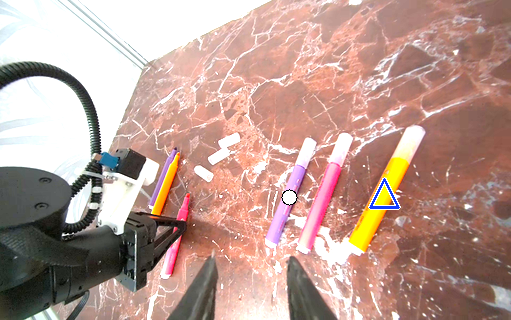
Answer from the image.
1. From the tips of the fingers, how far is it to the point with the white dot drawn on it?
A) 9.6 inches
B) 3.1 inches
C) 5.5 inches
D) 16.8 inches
C)
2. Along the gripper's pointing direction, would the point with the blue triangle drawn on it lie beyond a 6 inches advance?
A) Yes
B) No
B)
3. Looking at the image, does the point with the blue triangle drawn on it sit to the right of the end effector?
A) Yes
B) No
A)
